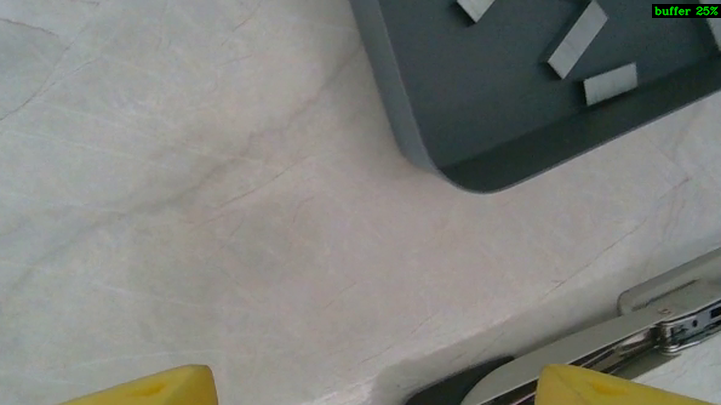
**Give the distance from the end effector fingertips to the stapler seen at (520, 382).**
From the end effector fingertips to the stapler seen at (520, 382) it is 13.9 centimetres.

